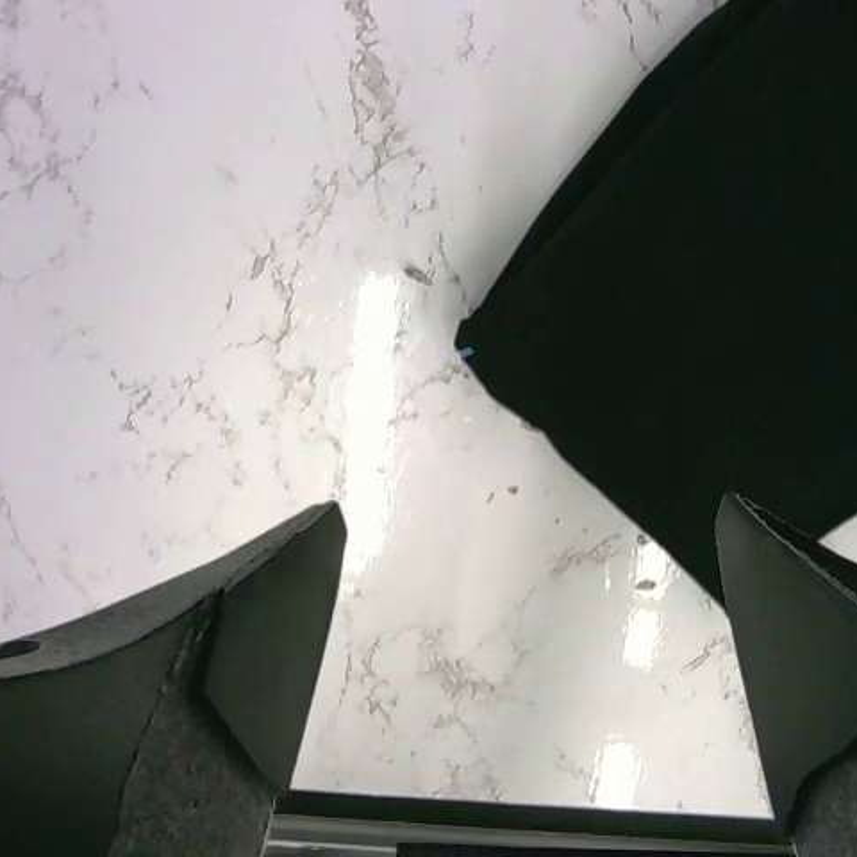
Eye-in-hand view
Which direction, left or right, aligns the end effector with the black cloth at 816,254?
Right
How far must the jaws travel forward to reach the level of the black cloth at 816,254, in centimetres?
~18.6 cm
